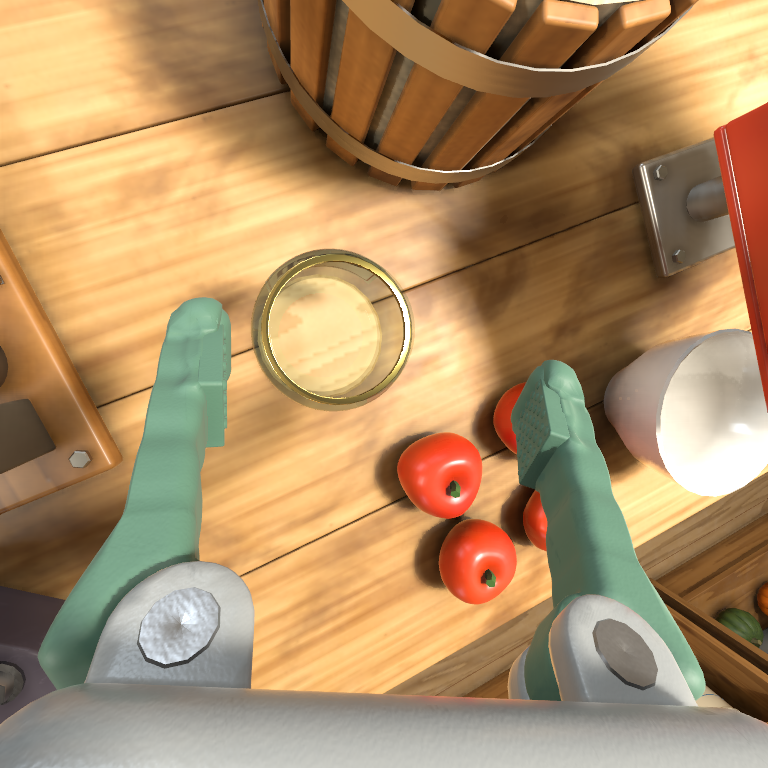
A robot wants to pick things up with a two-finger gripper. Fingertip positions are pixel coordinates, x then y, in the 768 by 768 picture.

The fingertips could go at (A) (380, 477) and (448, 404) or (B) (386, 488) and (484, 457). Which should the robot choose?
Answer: B

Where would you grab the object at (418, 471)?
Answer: [[401, 511], [472, 427]]

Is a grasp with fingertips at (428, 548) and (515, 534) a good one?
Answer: Yes

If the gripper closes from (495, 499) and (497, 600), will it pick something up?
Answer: Yes

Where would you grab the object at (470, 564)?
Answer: [[433, 592], [510, 519]]

